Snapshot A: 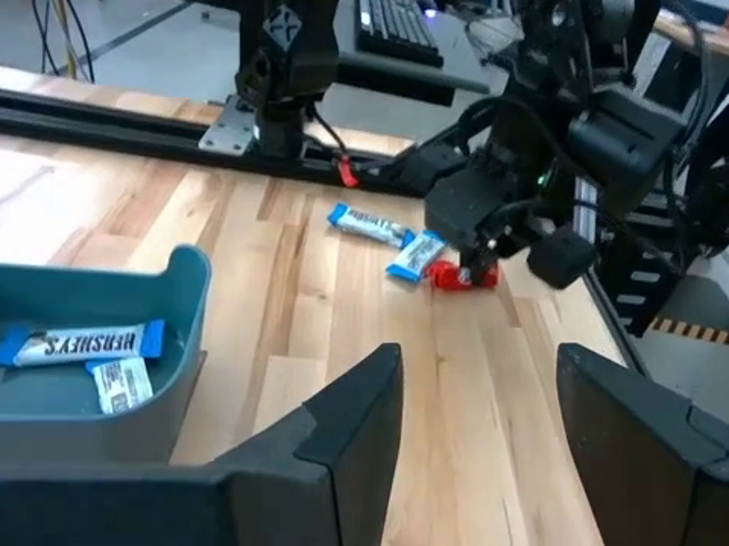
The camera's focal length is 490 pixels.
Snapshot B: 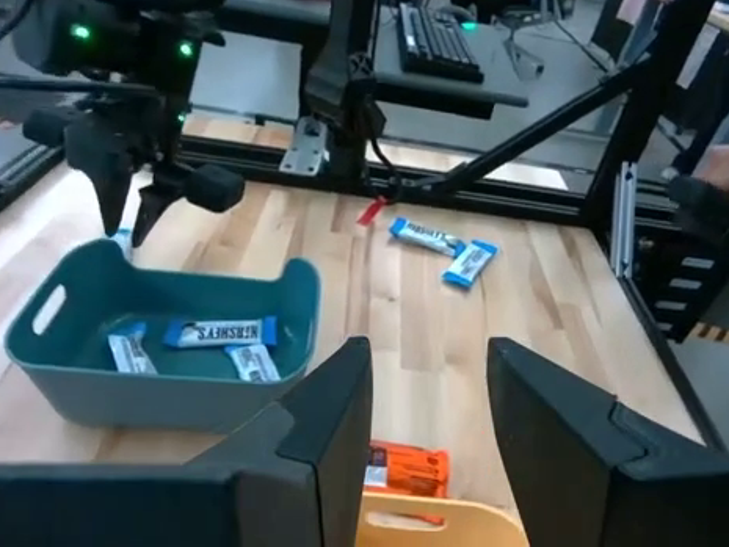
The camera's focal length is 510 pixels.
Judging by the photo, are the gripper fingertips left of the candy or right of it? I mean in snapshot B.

right

